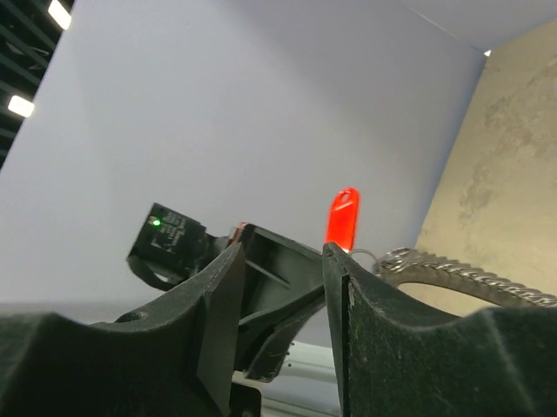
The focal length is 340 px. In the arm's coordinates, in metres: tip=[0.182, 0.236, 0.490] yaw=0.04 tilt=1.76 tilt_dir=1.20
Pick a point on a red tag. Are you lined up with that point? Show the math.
Red tag: pixel (343, 215)
Spot straight below the gripper: right of the picture
Offset right in the picture: about 0.012 m (as if seen from straight overhead; perspective puts the point's pixel left of the landing spot)
Offset up in the picture: about 0.040 m
Picture right, in the arm's axes = (cos(yaw), sin(yaw)) = (cos(0.04), sin(0.04)) = (0.999, 0.040)
Picture up, in the arm's axes = (-sin(yaw), cos(yaw)) = (-0.040, 0.999)
Move = offset right * picture right + offset up * picture up = 0.012 * (0.999, 0.040) + 0.040 * (-0.040, 0.999) = (0.010, 0.040) m
Target = tip + move = (0.182, 0.236) + (0.010, 0.040) = (0.192, 0.276) m
Length of the move = sqrt(0.010^2 + 0.040^2) = 0.041 m
Lined up (within 0.02 m)? 0.041 >= 0.02, so no
